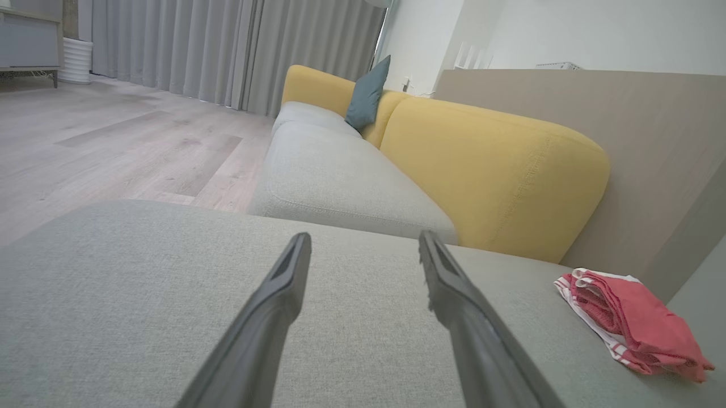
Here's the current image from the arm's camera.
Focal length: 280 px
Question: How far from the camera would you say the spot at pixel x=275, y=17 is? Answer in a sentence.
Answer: The camera depth at the spot at pixel x=275, y=17 is 3058 mm.

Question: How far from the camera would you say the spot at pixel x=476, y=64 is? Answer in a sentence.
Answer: The camera depth at the spot at pixel x=476, y=64 is 1764 mm.

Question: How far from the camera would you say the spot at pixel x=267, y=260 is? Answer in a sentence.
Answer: The camera depth at the spot at pixel x=267, y=260 is 345 mm.

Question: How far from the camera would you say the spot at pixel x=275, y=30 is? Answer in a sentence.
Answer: The camera depth at the spot at pixel x=275, y=30 is 3113 mm.

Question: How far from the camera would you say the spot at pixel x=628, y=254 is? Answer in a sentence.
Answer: The camera depth at the spot at pixel x=628, y=254 is 694 mm.

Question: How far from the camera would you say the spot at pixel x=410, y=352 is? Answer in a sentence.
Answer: The camera depth at the spot at pixel x=410, y=352 is 275 mm.

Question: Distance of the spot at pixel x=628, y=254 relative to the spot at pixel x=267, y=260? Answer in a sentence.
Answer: Going straight from the spot at pixel x=267, y=260 to the spot at pixel x=628, y=254 covers 881 mm.

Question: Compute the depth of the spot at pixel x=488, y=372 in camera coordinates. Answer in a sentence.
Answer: Seen from the camera, the spot at pixel x=488, y=372 lies at a depth of 59 mm.

